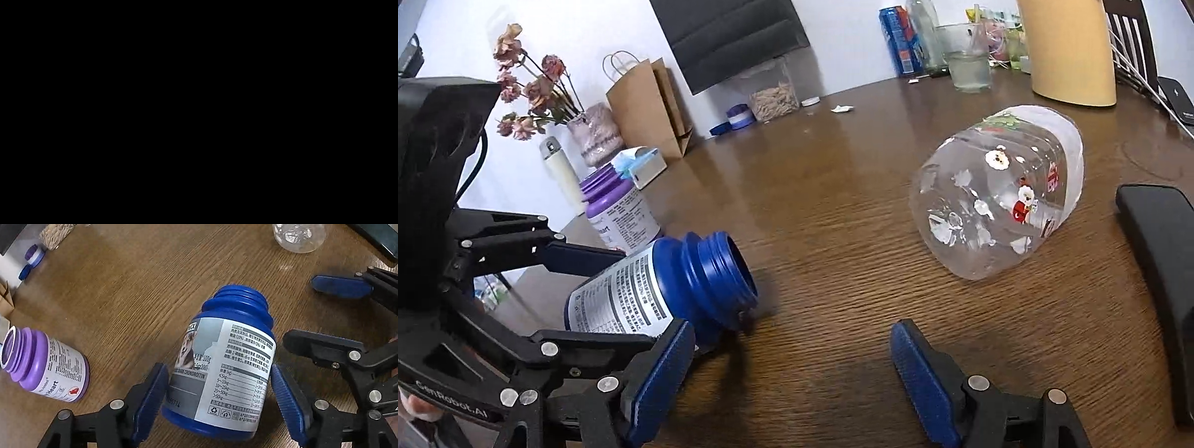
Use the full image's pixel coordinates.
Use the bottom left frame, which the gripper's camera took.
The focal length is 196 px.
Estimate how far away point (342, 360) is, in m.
0.09
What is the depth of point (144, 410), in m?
0.08
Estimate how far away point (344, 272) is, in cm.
18.9
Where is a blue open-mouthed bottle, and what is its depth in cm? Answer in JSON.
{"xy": [223, 367], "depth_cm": 10.0}
